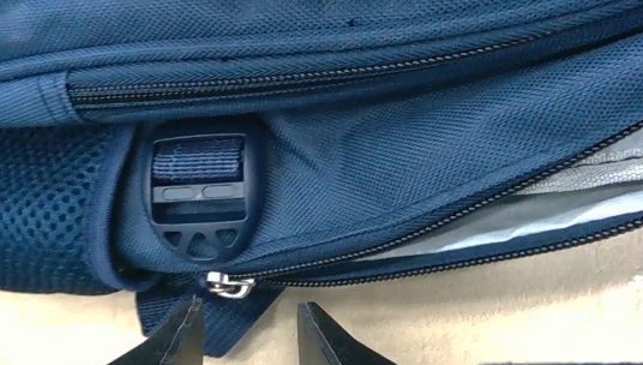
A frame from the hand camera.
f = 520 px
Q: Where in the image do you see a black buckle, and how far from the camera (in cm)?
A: column 197, row 193, 14 cm
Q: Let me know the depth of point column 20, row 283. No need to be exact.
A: It's 15 cm away.
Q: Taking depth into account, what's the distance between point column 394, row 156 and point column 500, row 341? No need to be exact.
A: It comes to 7 cm.
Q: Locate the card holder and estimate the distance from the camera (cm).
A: This photo doesn't show any card holder.
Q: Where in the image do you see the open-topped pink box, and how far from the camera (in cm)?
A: I can't answer that: there isn't an open-topped pink box in the photo.
